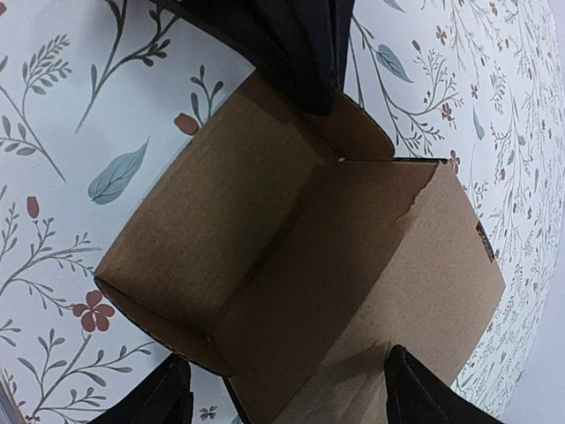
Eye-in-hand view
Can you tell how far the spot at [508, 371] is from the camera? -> 14.3 inches
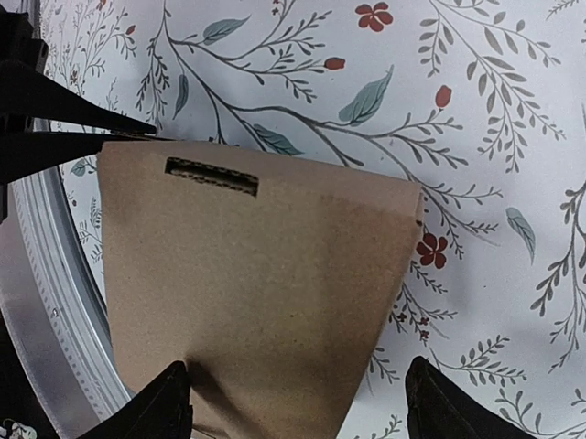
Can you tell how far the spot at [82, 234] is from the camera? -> 9.1 inches
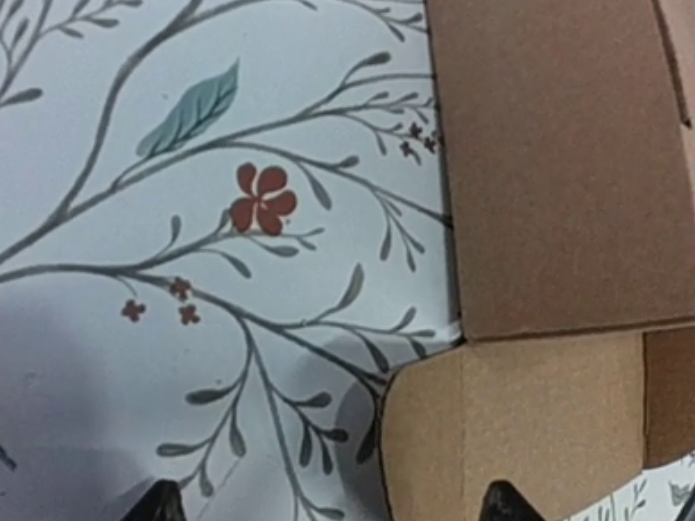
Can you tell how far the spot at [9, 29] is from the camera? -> 3.5 inches
